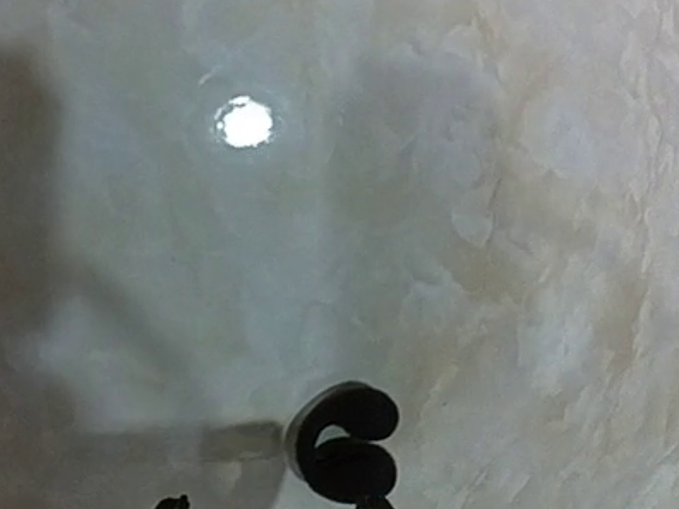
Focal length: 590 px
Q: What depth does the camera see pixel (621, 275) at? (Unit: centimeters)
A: around 15.7 cm
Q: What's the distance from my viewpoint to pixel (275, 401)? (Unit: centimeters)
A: around 12.3 cm
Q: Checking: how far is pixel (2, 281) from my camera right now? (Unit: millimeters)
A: around 97 mm
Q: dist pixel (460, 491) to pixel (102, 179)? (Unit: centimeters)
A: around 12.0 cm
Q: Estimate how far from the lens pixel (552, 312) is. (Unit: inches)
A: around 5.8 in
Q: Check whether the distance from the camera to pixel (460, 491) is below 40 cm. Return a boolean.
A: true
